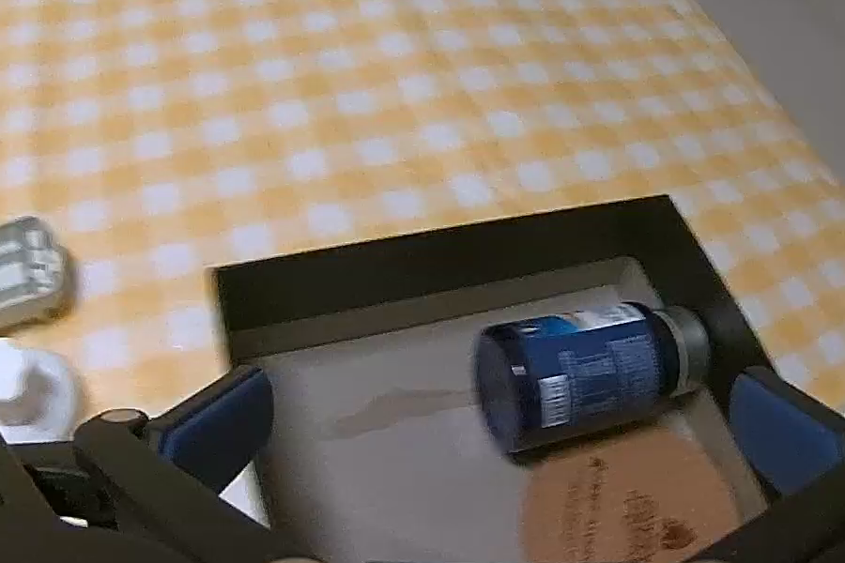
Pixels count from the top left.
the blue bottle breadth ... 2.1 in
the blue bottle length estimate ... 4.2 in
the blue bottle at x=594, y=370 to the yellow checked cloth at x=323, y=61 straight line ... 10.7 in
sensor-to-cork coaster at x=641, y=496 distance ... 11.5 in
